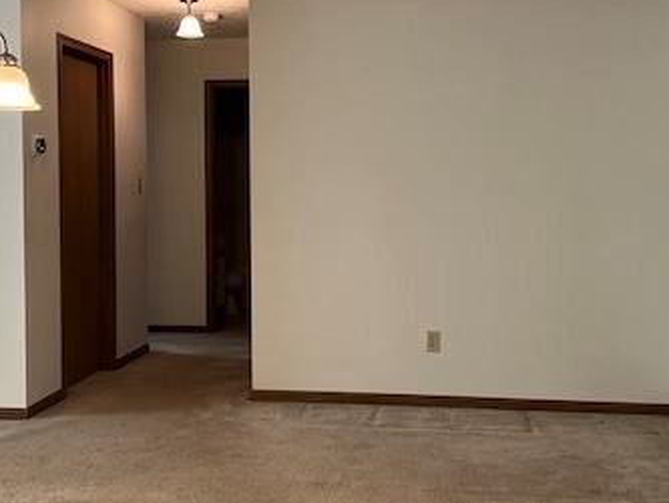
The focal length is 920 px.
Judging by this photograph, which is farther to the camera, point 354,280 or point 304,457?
point 354,280

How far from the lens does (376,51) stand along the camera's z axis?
5.02 metres

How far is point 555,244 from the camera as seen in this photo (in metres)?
4.97

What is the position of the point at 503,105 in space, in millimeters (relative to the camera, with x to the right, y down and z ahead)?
(901, -782, 4958)

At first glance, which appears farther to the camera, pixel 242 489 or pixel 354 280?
pixel 354 280

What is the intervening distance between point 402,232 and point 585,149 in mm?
1055

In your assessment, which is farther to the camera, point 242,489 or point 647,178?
point 647,178

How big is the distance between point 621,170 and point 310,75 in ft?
5.69

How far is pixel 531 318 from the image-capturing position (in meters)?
5.00

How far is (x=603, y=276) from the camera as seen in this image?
16.2 feet

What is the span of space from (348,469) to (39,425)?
1.69 metres

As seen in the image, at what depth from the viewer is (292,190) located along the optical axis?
513cm

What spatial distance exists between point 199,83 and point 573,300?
12.7 feet

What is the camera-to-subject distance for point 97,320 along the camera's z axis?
594 centimetres

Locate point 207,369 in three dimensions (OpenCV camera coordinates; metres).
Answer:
(-0.84, 0.78, 6.12)

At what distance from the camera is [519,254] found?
4.99 meters

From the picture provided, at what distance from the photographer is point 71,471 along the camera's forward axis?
3.93 m

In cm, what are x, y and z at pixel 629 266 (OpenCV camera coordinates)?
(155, 8, 493)

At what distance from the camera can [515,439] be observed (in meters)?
4.47

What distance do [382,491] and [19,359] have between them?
2.15 meters

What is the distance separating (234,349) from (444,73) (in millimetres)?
2868
